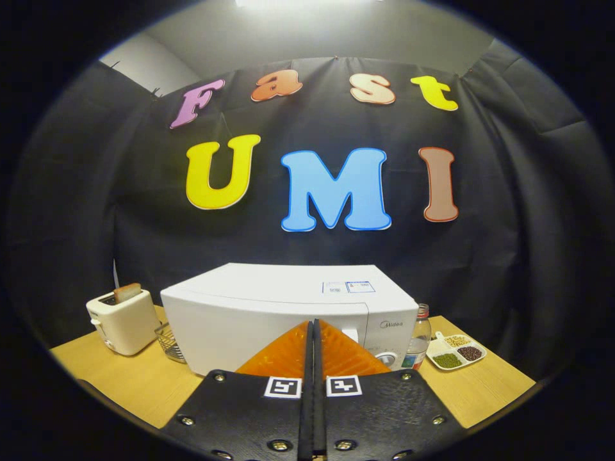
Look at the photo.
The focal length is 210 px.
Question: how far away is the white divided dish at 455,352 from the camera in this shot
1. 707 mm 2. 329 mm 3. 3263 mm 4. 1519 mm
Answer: 2.

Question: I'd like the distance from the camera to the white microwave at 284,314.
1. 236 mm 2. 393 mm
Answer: 1.

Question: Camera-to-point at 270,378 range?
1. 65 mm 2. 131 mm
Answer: 1.

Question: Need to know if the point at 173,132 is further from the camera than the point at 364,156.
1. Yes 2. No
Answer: 1.

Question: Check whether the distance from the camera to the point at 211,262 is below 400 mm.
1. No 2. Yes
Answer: 1.

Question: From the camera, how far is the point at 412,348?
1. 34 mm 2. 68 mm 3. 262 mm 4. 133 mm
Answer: 3.

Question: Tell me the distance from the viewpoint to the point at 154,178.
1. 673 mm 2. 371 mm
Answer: 1.

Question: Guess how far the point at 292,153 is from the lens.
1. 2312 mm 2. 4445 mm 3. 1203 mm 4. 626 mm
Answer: 4.

